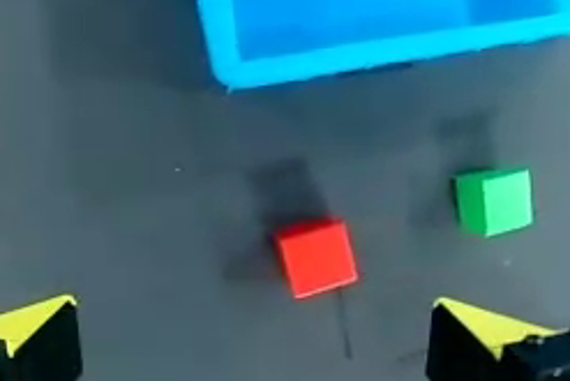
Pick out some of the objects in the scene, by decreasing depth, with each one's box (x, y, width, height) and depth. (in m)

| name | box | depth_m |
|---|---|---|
| green cube | [452, 169, 81, 69] | 0.217 |
| red cube | [275, 219, 83, 79] | 0.213 |

